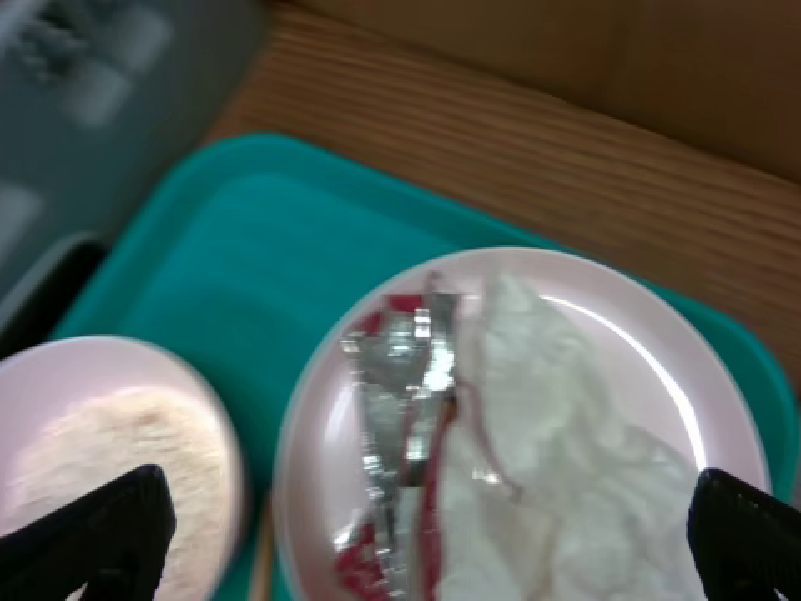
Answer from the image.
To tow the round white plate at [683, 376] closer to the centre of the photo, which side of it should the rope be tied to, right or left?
left
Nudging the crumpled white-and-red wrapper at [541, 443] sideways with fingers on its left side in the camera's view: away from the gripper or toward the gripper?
away from the gripper
